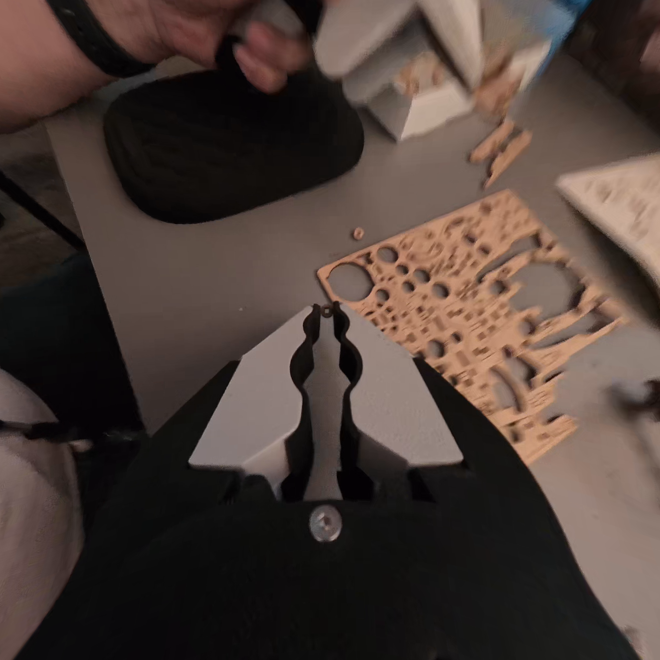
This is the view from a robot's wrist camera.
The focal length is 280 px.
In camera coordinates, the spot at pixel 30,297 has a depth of 28.3 centimetres.
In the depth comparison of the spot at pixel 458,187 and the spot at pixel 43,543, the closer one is the spot at pixel 43,543.
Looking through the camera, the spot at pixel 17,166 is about 102.1 centimetres away.
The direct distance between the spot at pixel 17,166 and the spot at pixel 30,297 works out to 125.9 centimetres.
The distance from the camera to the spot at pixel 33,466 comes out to 19.4 centimetres.
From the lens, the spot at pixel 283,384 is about 8.5 centimetres away.
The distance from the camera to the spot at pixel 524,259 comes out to 20.7 centimetres.
